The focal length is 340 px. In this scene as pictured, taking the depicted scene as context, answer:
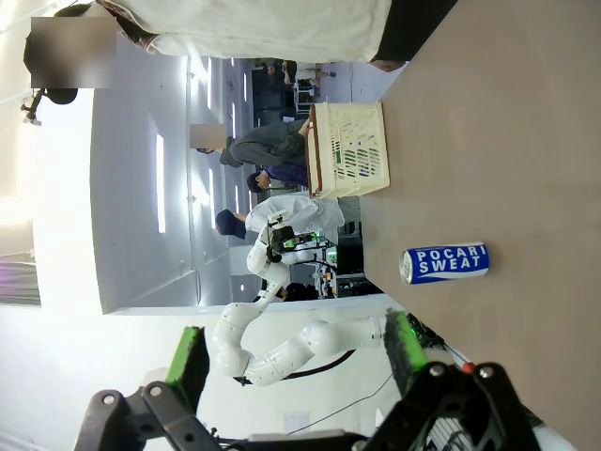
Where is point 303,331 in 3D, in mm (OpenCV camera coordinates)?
(12, 345, 1137)

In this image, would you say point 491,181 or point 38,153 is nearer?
point 491,181

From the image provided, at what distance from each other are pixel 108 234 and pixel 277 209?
1.377 metres

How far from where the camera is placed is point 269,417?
7.064 ft

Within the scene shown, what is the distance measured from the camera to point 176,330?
2.089m

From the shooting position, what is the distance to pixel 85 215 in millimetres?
2089

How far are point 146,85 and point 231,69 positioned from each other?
11.285 ft

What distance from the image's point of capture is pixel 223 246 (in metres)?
5.394

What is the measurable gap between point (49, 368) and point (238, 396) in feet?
5.591

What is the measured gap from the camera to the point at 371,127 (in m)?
0.915

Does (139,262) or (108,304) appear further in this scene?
(139,262)

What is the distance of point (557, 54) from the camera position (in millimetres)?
243

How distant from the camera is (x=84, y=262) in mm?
2104

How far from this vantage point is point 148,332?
2104 mm

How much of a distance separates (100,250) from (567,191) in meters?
2.635

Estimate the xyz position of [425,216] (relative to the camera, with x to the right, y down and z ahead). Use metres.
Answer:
(0.270, -0.033, 0.690)

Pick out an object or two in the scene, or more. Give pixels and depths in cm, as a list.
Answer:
- basket [347, 151]: 91.1 cm

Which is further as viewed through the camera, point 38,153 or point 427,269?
point 38,153
